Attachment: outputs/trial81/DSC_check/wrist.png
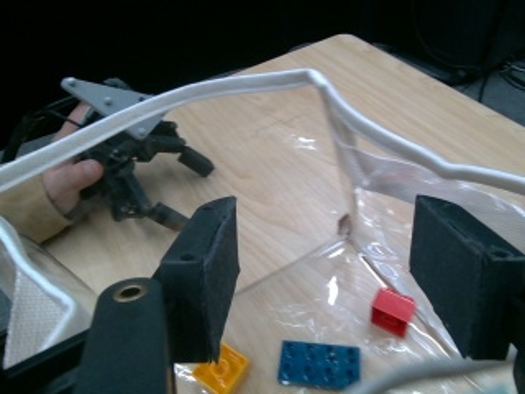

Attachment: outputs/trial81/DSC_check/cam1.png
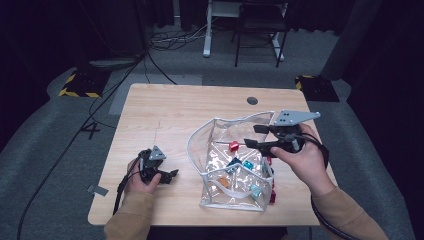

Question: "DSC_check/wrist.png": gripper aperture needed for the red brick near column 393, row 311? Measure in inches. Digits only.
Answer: 1.2

